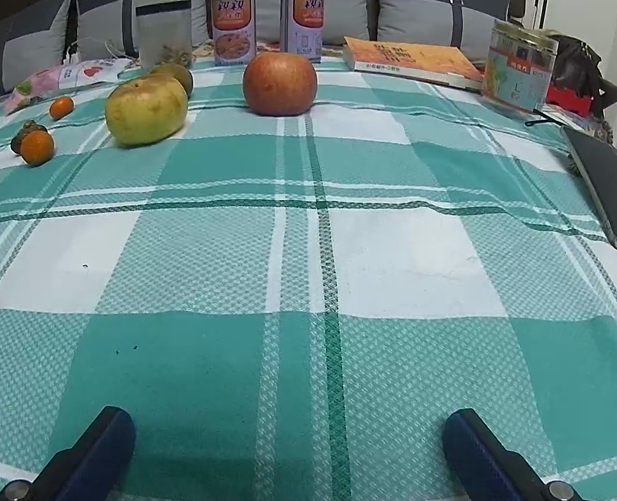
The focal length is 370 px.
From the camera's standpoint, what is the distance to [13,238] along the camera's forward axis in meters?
0.172

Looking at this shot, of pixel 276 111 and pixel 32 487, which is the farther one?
pixel 276 111

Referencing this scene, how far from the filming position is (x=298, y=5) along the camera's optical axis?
444 mm

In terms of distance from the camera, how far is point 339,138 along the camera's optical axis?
10.68 inches

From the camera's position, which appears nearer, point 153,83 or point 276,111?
point 153,83

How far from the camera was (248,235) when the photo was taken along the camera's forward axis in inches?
6.88

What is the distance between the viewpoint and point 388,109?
339 mm

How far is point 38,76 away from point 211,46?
81.4cm

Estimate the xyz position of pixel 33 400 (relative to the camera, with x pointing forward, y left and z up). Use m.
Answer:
(0.098, 0.102, -0.052)

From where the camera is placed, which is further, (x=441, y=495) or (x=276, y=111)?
(x=276, y=111)

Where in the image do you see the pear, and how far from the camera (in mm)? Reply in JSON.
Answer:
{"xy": [147, 111], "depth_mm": 239}

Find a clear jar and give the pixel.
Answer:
[520, 66]

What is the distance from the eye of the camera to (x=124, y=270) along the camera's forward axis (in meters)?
0.153

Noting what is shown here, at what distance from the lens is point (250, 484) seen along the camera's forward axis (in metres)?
0.087

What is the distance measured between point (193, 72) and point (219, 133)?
0.270m

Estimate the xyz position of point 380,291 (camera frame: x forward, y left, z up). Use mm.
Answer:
(150, -30, -17)

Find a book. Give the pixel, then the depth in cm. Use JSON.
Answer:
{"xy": [413, 60], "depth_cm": 48.6}

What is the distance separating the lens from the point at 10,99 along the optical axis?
1.379 feet

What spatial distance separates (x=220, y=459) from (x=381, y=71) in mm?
507

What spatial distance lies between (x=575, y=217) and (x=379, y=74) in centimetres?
34.4
